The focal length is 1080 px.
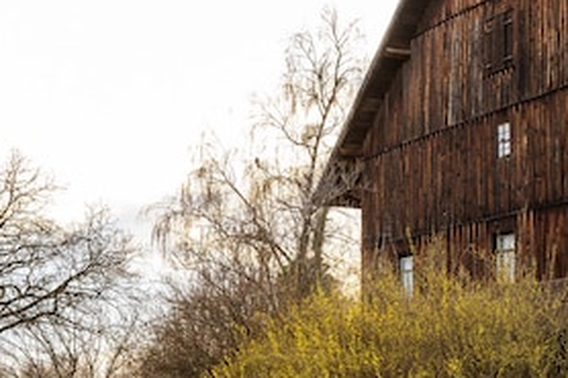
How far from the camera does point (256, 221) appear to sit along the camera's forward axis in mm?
27184

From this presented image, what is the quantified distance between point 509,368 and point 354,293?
3848 mm

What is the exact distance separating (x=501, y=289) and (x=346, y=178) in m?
15.6

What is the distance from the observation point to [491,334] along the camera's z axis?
16011 mm

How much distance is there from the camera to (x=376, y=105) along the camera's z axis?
109 feet

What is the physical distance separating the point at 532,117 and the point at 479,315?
12.1 m

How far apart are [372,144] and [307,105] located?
546 cm

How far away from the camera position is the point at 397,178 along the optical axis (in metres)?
31.7

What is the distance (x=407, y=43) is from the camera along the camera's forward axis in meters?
32.2

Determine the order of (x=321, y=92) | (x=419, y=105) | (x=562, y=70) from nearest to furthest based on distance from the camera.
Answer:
(x=562, y=70) → (x=419, y=105) → (x=321, y=92)

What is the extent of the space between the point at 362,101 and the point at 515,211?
23.7 feet

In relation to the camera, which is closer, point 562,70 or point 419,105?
point 562,70

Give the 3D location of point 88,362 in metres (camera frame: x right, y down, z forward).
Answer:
(-10.03, 8.99, 56.36)

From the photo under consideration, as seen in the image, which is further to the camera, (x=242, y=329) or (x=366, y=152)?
(x=366, y=152)

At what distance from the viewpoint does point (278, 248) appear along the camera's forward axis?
2604cm

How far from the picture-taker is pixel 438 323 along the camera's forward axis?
53.2 feet

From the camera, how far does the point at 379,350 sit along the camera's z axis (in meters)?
16.3

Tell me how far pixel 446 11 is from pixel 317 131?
845 cm

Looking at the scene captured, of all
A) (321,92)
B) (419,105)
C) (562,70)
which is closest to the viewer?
(562,70)

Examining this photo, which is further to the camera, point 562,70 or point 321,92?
point 321,92

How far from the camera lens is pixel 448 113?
30.1 meters

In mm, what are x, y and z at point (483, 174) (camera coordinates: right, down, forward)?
(5311, -389, 28529)

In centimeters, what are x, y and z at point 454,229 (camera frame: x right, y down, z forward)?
(467, 111, 2927)
